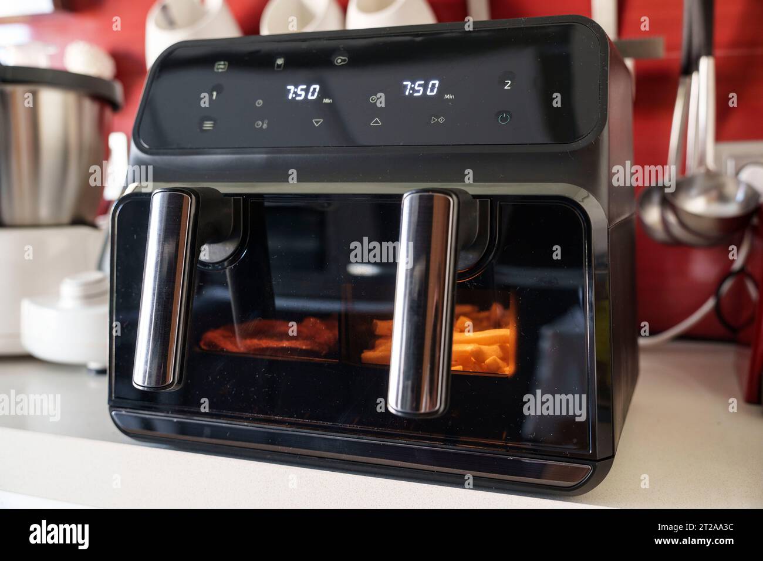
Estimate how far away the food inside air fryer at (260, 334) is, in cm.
44.8
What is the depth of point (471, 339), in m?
0.41
